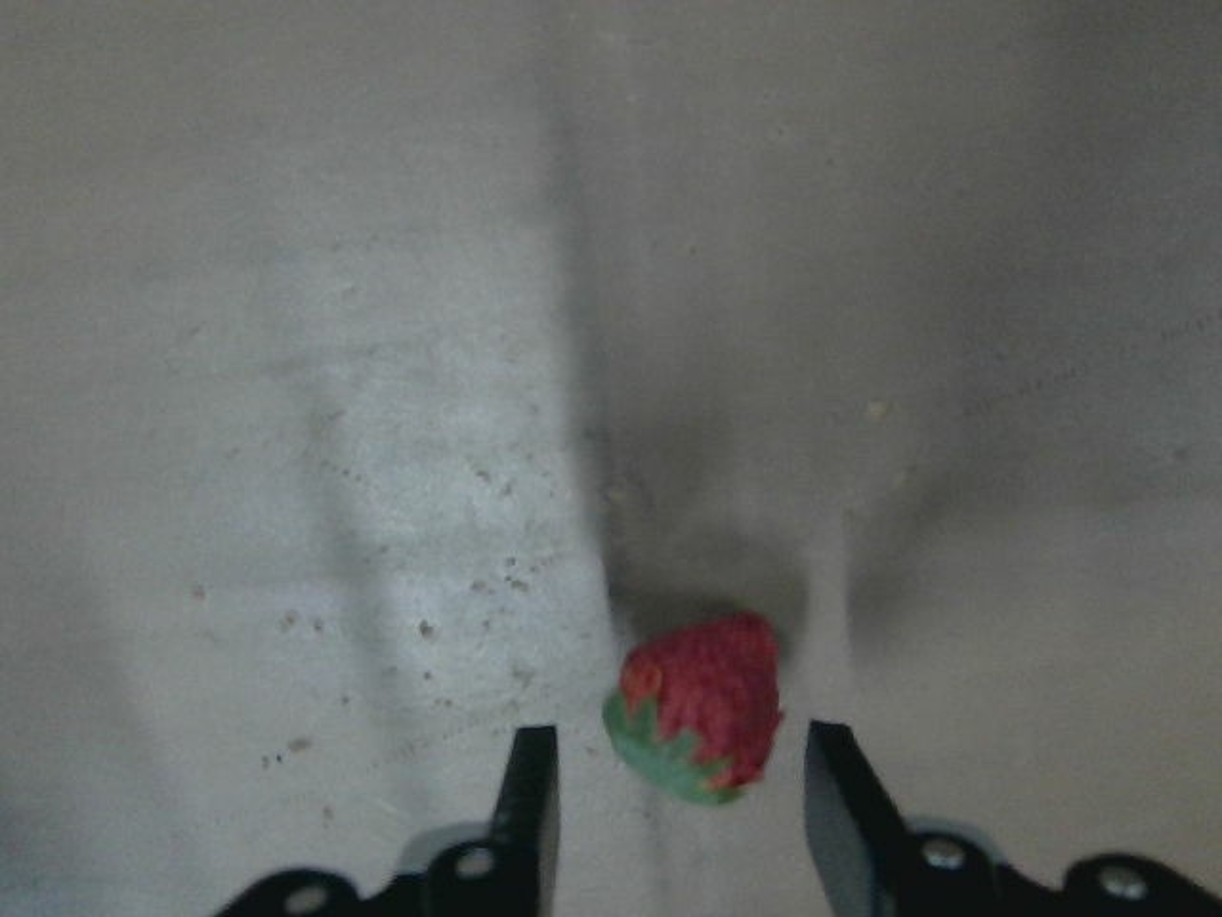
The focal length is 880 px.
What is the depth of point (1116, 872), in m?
0.10
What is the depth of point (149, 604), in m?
0.18
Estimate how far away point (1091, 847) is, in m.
0.19
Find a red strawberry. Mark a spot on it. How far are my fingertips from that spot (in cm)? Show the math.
Where the fingertips would meet: at (682, 784), depth ≈ 16.0 cm
Red strawberry: at (694, 717), depth ≈ 15.7 cm
Forward = object depth - fingertip depth = 15.7 - 16.0 = -0.3 cm
Right of the fingertips ≈ 0.2 cm
Down from the fingertips ≈ -1.3 cm
Distance = √(forward² + right² + down²) = √((-0.3)² + 0.2² + (-1.3)²) = 1.3 cm
